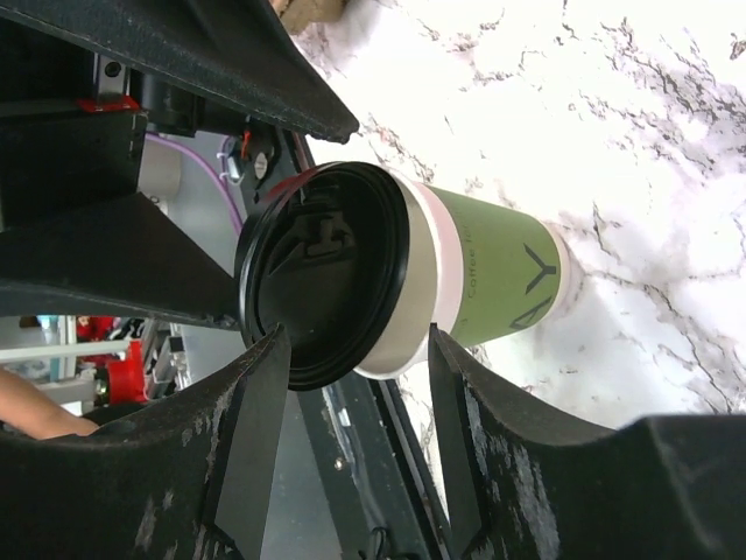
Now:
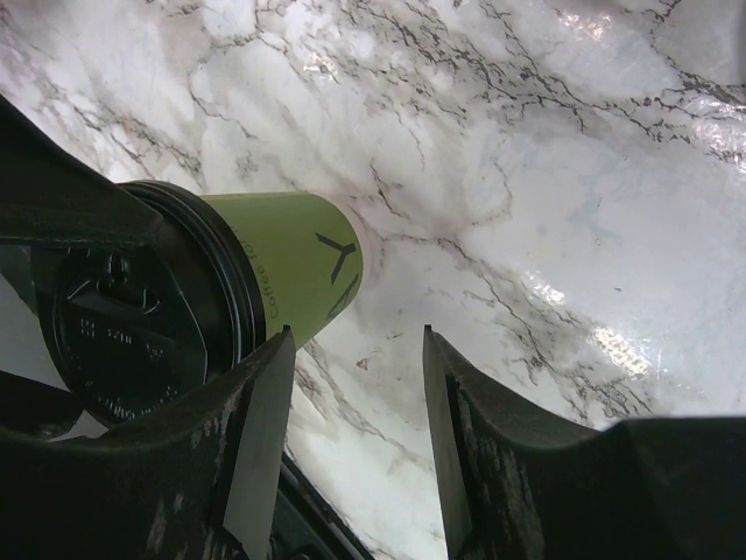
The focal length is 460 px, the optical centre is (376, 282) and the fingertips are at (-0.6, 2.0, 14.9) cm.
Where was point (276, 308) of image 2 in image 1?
[475, 290]
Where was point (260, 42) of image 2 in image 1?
[519, 78]
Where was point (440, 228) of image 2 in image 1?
[650, 274]
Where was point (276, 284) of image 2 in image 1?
[481, 270]
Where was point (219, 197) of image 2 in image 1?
[442, 190]
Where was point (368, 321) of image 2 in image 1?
[546, 349]
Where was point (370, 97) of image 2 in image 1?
[611, 137]
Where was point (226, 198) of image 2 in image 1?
[448, 193]
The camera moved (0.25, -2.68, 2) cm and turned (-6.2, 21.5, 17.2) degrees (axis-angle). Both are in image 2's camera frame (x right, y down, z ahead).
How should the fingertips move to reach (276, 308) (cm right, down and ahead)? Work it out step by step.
Match in image 1: (475, 290)
Lens distortion: small
Without the rotation = (475, 290) rotated by (6.2, -21.5, -17.2) degrees = (293, 237)
Parallax in y = 237 - 308 = -71 px
Pixels from centre = 237 - 282 = -45 px
Depth = (focal length * move down - pixels from centre * move ahead) / parallax = (460 * (-2.68) - (-45) * 2) / (-71) = (-1232.8 - (-90)) / (-71) = -1142.8 / (-71) = 16.1 cm
Right of the camera = (x - centre x) * depth / focal length = (276 - 376) * 16.1 / 460 = -3.5 cm
Down from the camera = (y - centre y) * depth / focal length = (308 - 282) * 16.1 / 460 = 0.9 cm
From the fingertips = (right, down, depth) - fingertips = (-3.5, 0.9, 16.1) - (-0.6, 2.0, 14.9) = (-2.9, -1.1, 1.2) cm
If I closed now, would that point be between the fingertips? no
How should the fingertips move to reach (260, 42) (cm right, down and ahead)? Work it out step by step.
Match in image 1: (519, 78)
Lens distortion: small
Without the rotation = (519, 78) rotated by (6.2, -21.5, -17.2) degrees = (271, 11)
Parallax in y = 11 - 42 = -31 px
Pixels from centre = 11 - 282 = -271 px
Depth = (focal length * move down - pixels from centre * move ahead) / parallax = (460 * (-2.68) - (-271) * 2) / (-31) = (-1232.8 - (-542)) / (-31) = -690.8 / (-31) = 22.3 cm
Right of the camera: about -5.7 cm
Down from the camera: about -11.8 cm
From the fingertips = (right, down, depth) - fingertips = (-5.7, -11.8, 22.3) - (-0.6, 2.0, 14.9) = (-5.1, -13.8, 7.4) cm
If I closed now, would that point be between the fingertips? no
